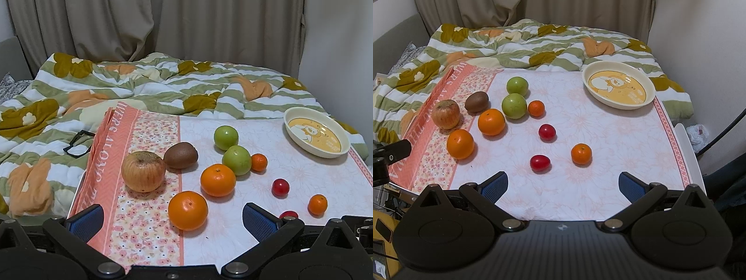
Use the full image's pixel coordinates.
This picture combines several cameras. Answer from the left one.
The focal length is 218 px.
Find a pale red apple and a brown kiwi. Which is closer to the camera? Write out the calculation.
Pale red apple: pixel (143, 171), depth ≈ 33.2 cm
Brown kiwi: pixel (181, 155), depth ≈ 39.5 cm
Compare the depths: 33.2 < 39.5
Closer: pale red apple
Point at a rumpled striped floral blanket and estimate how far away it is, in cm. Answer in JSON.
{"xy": [86, 99], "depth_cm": 94.9}
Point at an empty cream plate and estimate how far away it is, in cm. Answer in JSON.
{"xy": [317, 136], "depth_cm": 48.5}
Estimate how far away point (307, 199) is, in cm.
34.7
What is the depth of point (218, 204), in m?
0.354
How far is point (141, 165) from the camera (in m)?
0.335
